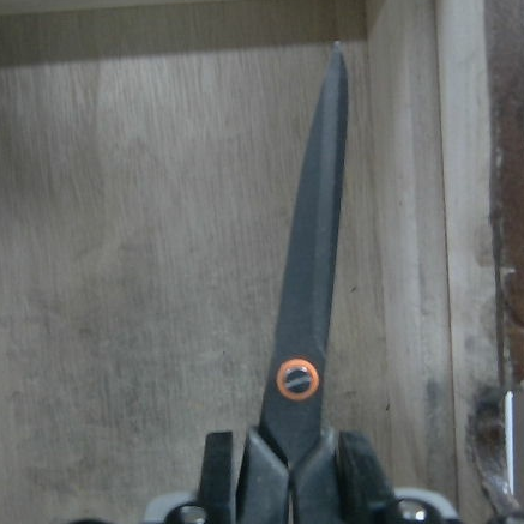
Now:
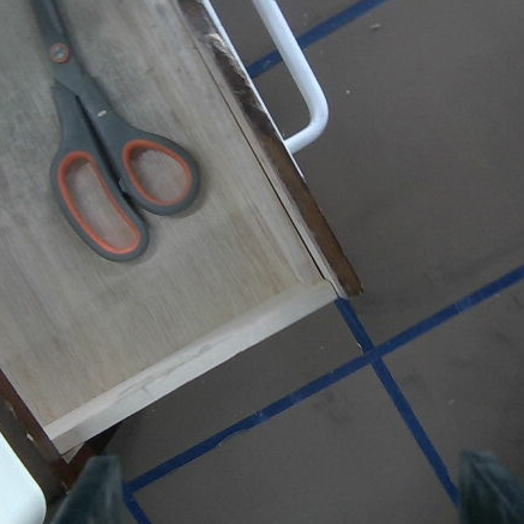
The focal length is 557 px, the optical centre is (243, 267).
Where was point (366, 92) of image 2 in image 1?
out of view
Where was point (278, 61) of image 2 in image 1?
hidden
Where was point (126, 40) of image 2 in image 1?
[340, 343]
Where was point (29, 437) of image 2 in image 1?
out of view
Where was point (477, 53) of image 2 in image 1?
out of view
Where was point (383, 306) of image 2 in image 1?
out of view
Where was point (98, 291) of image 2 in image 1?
out of view
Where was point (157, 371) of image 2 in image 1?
out of view
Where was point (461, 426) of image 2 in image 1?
out of view
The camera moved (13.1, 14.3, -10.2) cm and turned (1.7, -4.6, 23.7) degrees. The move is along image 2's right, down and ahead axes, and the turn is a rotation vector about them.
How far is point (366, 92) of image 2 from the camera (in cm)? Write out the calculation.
In image 1: out of view, so can't triangulate
Depth ~ 42.4 cm
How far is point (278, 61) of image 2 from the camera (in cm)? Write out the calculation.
In image 1: hidden, so can't triangulate
Depth ~ 42.6 cm
